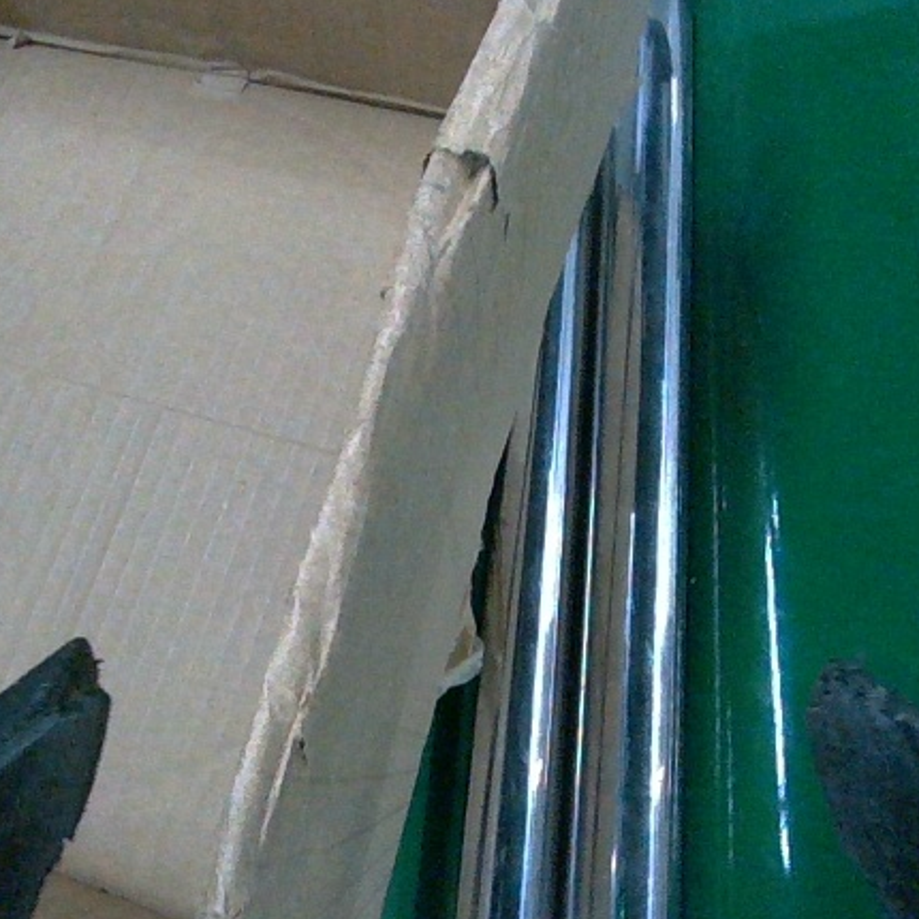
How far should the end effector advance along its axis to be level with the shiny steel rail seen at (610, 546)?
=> 16.2 cm
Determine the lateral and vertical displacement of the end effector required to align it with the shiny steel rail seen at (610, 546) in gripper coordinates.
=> right: 6.7 cm, down: 9.3 cm
